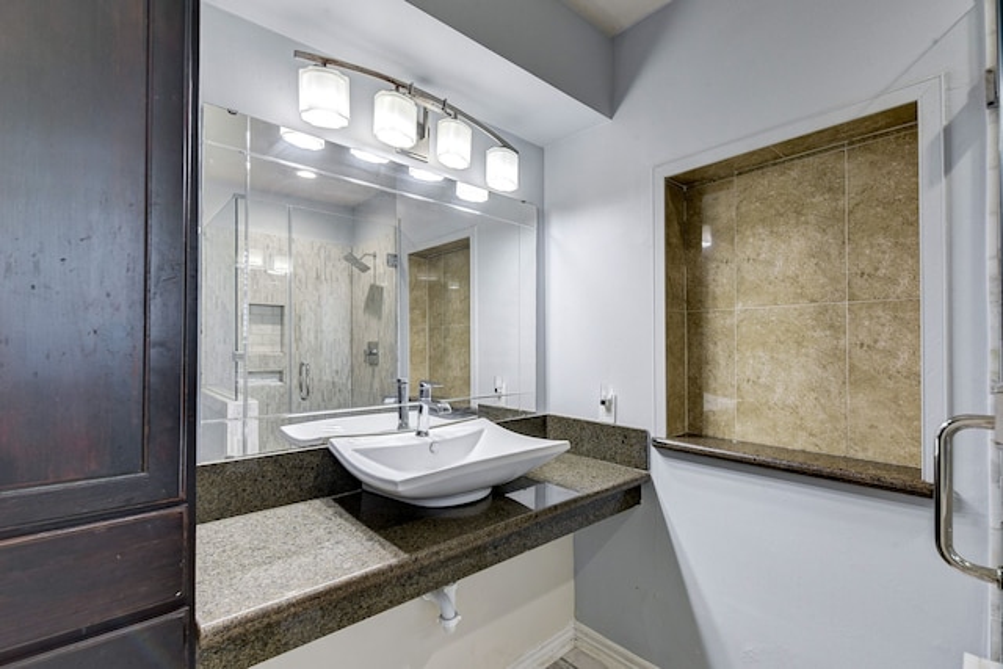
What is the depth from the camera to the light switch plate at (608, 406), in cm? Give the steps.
Opposite edges: (607, 385), (607, 422)
Physical size across the view ≈ 15.0 cm
Size in pixels = 422 - 385 = 37 px
Focal length ≈ 460 px
Distance = focal length · physical size / size in pixels = 460 · 15.0 / 37 = 186.5 cm
